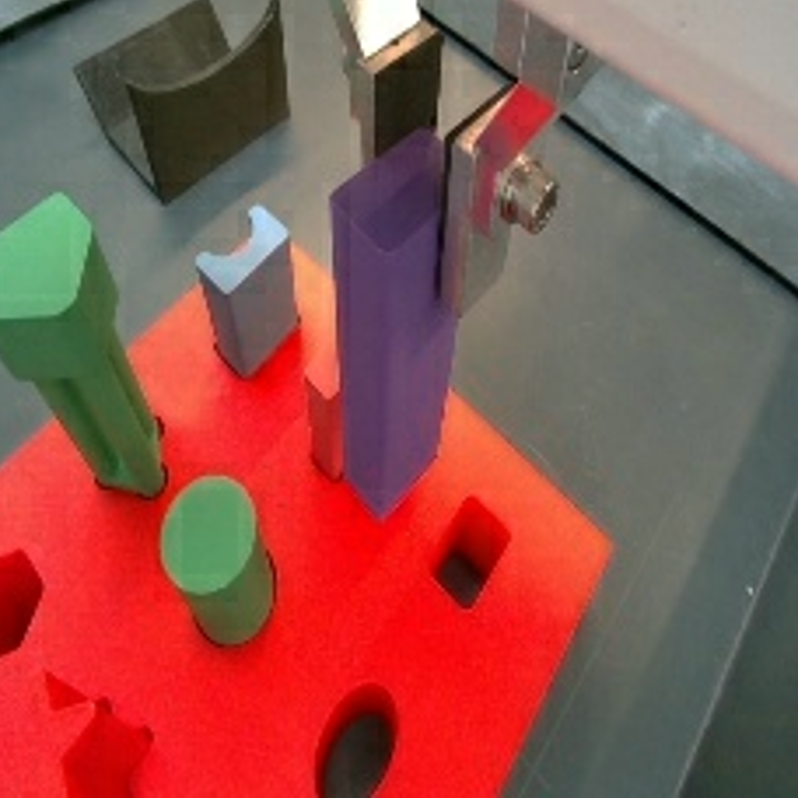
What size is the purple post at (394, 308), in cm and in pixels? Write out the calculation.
Actual size ≈ 10.4 cm
Endpoints: (386, 154), (404, 493)
Size in pixels = √((404 − 386)² + (493 − 154)²) = 339 px
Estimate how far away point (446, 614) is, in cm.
22.9
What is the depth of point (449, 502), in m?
0.252
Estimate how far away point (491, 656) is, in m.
0.223
